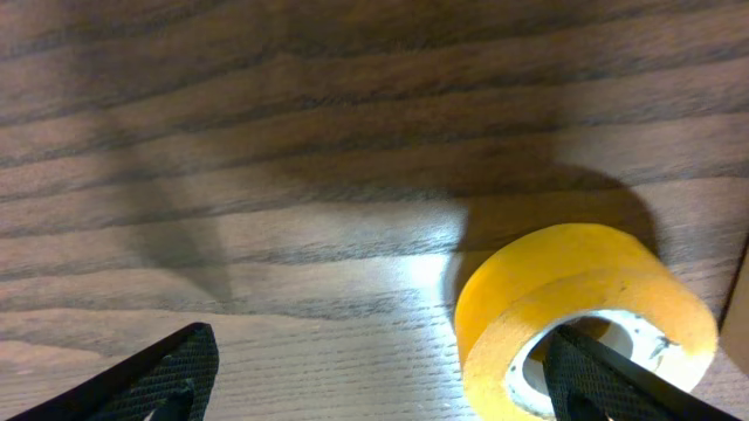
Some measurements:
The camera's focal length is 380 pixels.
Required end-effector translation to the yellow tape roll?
4.1 cm to the right, 2.8 cm up and 0.8 cm back.

